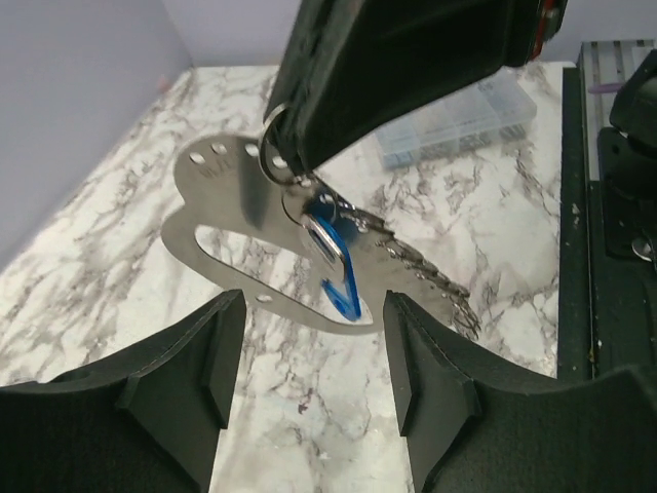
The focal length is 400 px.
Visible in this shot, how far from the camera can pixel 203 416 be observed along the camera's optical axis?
0.337ft

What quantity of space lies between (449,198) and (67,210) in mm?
574

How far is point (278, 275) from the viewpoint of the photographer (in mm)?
465

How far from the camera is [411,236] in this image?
0.462m

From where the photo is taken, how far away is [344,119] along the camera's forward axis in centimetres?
11.1

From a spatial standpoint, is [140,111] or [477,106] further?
[140,111]

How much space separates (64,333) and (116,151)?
0.360 metres

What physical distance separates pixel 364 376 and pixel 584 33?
0.616 metres

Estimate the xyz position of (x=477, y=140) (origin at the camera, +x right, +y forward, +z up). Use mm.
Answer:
(191, 526, 146)

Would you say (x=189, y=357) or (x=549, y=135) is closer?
(x=189, y=357)

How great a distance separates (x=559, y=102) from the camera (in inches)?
21.76

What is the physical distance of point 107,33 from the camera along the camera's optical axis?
26.80 inches

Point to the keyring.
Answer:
(275,144)

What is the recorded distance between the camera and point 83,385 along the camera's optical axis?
62 millimetres

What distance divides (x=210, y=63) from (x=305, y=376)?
744 millimetres

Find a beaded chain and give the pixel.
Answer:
[431,282]

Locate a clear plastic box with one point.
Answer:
[467,117]

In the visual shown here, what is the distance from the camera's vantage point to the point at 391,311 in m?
0.142

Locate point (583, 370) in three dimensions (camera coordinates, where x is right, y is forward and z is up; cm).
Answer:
(21.8, 34.5, -10.3)

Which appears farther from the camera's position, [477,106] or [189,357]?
[477,106]
